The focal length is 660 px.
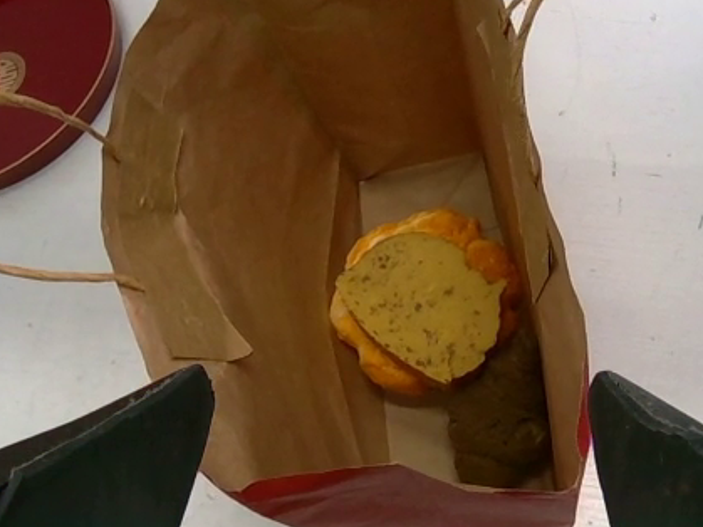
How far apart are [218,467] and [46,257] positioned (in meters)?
0.480

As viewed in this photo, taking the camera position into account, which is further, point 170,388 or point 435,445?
point 435,445

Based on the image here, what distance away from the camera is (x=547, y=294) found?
0.232 m

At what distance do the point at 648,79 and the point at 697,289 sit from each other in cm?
19.7

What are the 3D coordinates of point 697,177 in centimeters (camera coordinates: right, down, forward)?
(27.5, -6.9, 50.0)

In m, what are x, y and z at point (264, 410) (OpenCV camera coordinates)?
(-0.039, 0.066, 0.298)

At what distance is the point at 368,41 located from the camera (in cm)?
43.0

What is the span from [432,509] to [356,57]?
0.301 metres

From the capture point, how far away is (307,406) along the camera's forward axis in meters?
0.369

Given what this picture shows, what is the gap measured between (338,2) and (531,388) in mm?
266

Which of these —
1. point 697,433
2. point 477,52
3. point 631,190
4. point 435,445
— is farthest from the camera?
point 631,190

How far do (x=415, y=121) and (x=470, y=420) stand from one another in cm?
22.9

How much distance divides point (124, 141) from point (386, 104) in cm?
21.9

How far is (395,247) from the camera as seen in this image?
0.471 m

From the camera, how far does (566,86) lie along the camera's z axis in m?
0.568

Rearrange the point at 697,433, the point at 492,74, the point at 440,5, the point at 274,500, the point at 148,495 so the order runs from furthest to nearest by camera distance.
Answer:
the point at 440,5 > the point at 492,74 > the point at 274,500 > the point at 148,495 > the point at 697,433

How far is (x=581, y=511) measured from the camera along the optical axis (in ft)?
1.385

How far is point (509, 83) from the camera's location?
28.7cm

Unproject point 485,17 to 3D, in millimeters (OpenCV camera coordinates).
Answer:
(66, -119, 322)

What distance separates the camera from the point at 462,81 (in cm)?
47.1

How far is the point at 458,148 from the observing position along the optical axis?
546 mm

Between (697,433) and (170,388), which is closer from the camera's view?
(697,433)

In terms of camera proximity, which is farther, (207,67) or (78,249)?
(78,249)
